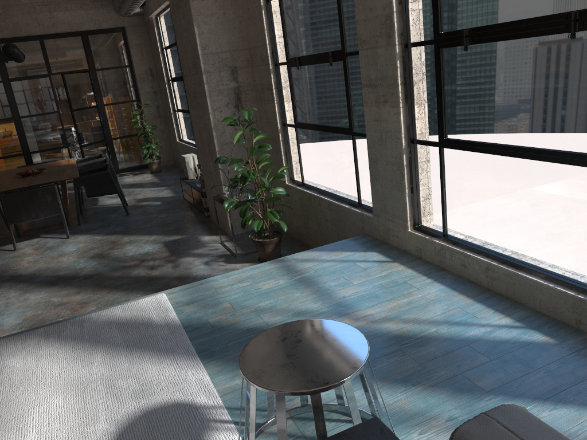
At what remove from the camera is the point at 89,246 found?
651 cm

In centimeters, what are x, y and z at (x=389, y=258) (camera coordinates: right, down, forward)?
(69, 27, 367)

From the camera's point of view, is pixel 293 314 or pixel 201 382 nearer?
pixel 201 382

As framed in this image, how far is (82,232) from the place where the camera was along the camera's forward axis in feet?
23.6

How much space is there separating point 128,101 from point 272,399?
419 inches

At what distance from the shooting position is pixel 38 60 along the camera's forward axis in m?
10.6

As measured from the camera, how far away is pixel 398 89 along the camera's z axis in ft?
11.1

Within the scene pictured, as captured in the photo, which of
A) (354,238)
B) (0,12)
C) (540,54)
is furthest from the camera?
(0,12)

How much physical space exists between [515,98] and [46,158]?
10.7 meters

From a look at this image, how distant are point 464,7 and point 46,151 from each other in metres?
10.4

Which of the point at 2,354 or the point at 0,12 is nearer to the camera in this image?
the point at 2,354

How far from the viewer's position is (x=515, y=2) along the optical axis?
2.48m

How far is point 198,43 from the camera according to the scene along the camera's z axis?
5506mm

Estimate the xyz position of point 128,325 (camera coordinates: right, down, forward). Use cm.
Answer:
(-102, 66, 316)

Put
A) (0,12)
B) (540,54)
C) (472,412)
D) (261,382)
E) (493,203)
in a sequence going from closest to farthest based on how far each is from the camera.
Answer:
(261,382), (472,412), (540,54), (493,203), (0,12)

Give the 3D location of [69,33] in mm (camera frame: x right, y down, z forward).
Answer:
(-4717, -3922, 10684)

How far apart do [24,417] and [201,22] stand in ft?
14.3

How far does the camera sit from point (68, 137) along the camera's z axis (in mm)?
14106

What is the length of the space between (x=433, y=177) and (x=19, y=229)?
6.30m

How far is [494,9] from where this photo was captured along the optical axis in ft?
8.52

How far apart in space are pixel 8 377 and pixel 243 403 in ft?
4.62

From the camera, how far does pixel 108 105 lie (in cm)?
1132

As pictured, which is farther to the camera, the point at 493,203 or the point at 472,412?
the point at 493,203
